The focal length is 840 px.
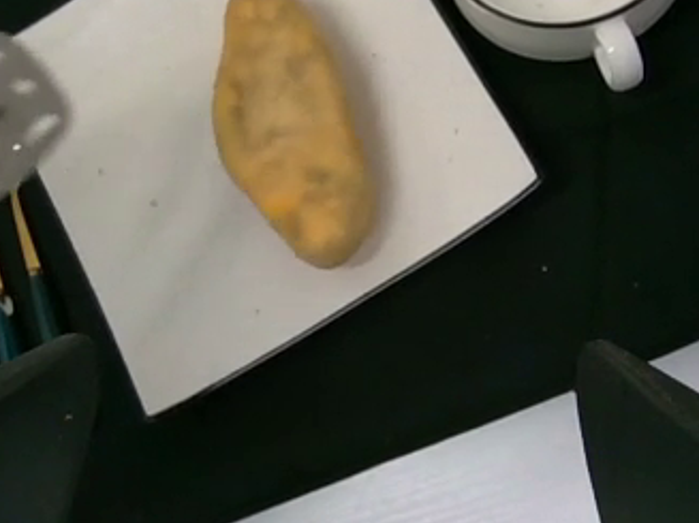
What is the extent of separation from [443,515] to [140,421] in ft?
0.496

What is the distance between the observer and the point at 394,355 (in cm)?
37.4

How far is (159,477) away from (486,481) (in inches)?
6.09

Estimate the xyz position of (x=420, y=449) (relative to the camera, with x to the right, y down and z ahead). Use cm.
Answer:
(3.1, 8.3, 36.9)

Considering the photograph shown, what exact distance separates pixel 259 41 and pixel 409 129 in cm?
7.6

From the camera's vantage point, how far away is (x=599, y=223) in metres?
0.353

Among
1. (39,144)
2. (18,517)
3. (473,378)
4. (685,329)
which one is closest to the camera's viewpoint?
(18,517)

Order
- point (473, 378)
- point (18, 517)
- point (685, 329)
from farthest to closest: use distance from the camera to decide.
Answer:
point (473, 378)
point (685, 329)
point (18, 517)

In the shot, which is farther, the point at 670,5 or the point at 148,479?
the point at 148,479

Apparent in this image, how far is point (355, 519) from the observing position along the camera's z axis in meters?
0.384

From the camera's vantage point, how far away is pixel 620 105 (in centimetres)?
35.5

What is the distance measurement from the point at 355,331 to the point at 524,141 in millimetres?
112

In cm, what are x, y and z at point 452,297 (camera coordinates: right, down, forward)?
(4.5, 1.6, 36.8)

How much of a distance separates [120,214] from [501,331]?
19.4 cm

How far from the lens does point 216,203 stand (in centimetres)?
40.3

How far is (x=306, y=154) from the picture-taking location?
35.7cm

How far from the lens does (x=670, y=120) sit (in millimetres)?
348

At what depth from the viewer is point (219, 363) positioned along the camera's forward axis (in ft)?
1.276

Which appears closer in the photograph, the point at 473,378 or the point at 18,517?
the point at 18,517

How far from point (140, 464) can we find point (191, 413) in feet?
0.120

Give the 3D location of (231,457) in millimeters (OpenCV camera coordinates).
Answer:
(-55, 91, 393)

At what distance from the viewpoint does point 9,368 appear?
5.04 inches
